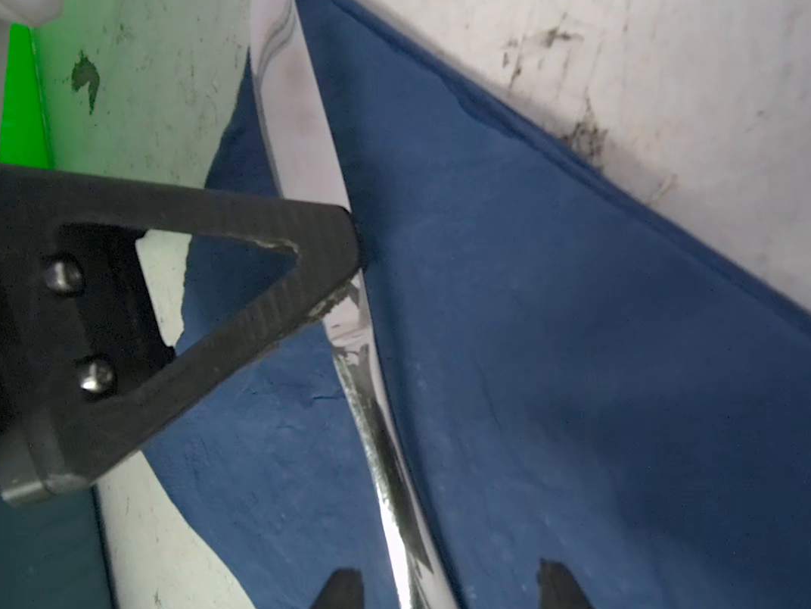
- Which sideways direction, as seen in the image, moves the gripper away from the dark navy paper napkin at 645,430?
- left
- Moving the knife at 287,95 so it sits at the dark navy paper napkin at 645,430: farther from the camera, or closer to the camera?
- closer
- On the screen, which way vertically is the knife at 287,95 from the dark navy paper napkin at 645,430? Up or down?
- up
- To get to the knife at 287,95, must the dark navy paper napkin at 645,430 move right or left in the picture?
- left
